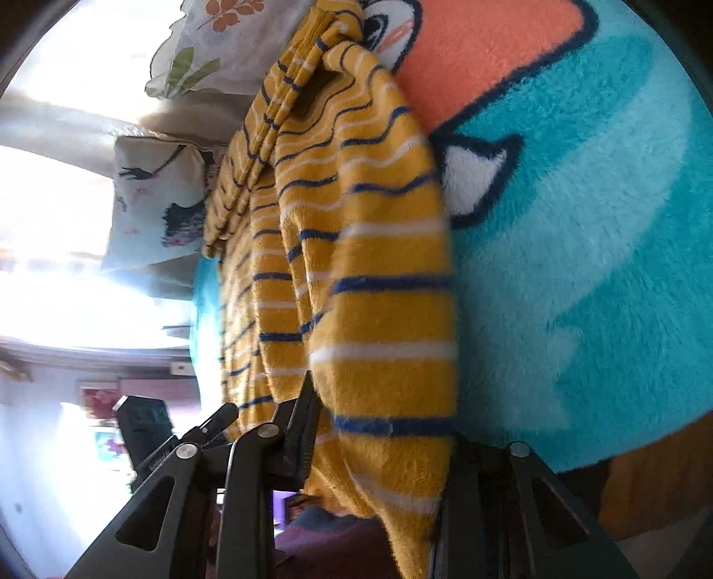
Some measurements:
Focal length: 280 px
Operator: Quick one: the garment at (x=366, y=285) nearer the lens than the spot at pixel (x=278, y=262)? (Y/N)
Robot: Y
